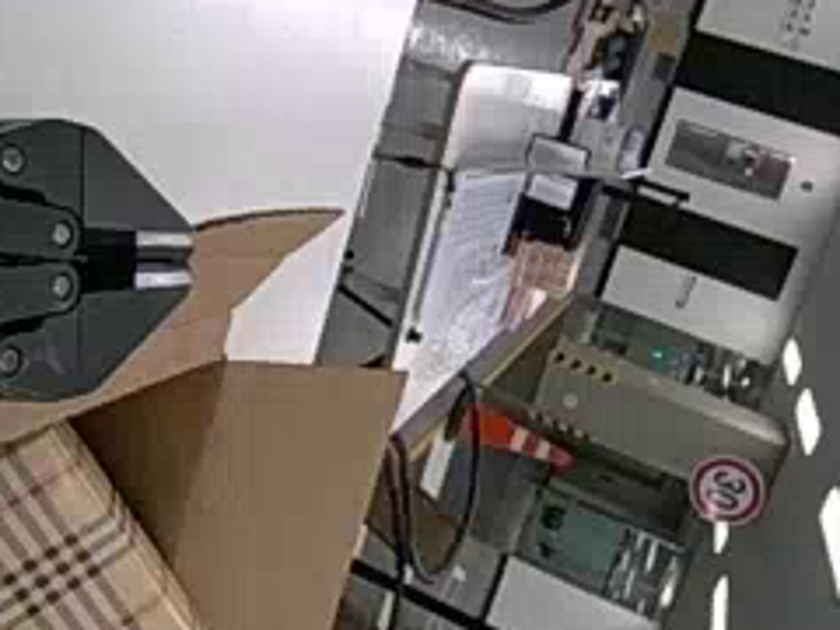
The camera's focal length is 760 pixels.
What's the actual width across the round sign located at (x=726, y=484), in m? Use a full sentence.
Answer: The true width of the round sign located at (x=726, y=484) is 0.445 metres.
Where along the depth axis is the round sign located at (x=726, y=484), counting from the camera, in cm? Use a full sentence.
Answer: Measured from the camera, the round sign located at (x=726, y=484) is 469.4 centimetres away.
